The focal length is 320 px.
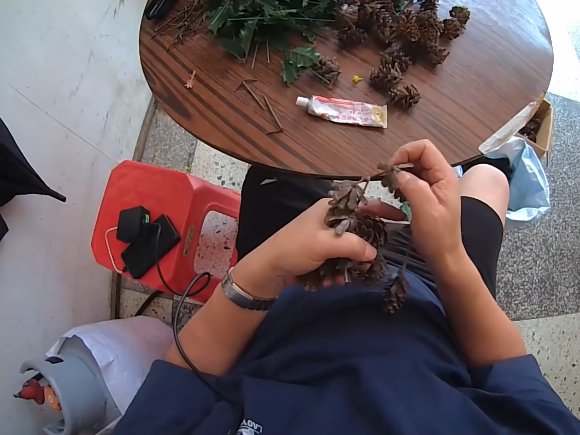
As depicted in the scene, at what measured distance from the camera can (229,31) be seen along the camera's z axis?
0.427 meters

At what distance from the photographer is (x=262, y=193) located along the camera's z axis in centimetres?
60.6

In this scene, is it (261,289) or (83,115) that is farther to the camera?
(83,115)

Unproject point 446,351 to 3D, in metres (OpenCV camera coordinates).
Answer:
(0.180, 0.165, 0.321)

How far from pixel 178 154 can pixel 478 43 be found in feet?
3.699

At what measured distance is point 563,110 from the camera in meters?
1.042

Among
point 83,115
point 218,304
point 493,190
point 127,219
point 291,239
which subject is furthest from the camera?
point 83,115

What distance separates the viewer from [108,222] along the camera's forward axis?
27.64 inches

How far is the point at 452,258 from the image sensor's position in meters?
0.292

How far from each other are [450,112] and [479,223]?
248 mm

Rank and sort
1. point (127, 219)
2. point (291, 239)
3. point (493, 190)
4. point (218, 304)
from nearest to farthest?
point (291, 239) → point (218, 304) → point (493, 190) → point (127, 219)

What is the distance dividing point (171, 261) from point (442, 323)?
0.567 metres

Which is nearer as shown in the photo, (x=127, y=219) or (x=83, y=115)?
(x=127, y=219)

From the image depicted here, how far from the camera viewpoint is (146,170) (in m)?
0.714

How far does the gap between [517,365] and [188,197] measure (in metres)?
0.686

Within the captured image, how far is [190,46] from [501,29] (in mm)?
569

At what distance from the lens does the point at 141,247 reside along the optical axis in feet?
2.109

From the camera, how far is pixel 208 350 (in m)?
0.351

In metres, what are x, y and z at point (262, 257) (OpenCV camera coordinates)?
(-0.029, 0.041, 0.318)

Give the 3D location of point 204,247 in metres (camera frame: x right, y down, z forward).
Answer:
(-0.318, 0.112, 1.140)

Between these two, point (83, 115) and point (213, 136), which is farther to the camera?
point (83, 115)

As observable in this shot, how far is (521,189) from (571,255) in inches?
20.90

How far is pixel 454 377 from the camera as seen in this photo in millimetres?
306
